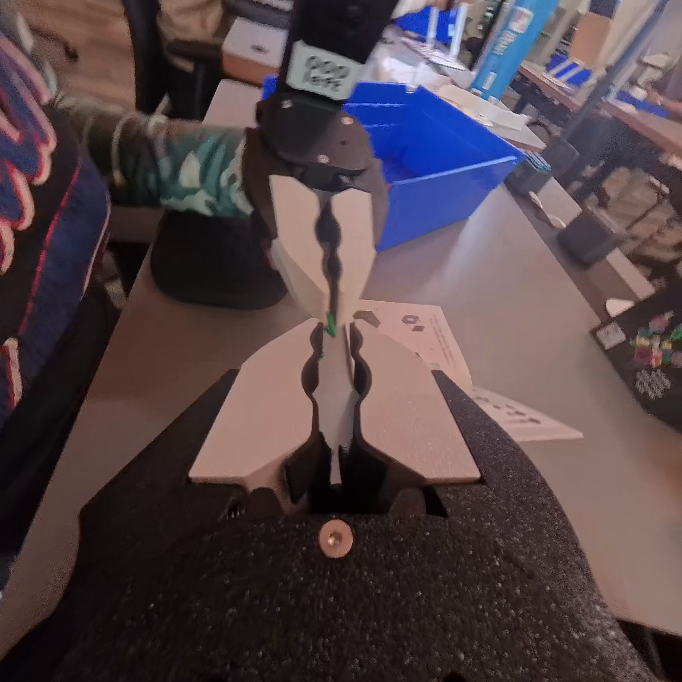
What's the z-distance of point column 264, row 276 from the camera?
0.273 metres

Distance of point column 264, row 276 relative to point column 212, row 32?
0.886 metres

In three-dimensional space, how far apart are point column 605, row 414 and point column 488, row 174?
0.311 metres

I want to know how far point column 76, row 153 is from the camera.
0.166 metres

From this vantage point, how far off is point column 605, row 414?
0.303 metres

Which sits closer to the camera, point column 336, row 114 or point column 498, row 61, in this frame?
Point column 336, row 114

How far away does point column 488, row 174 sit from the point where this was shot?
0.366 metres

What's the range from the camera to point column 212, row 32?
0.725 metres

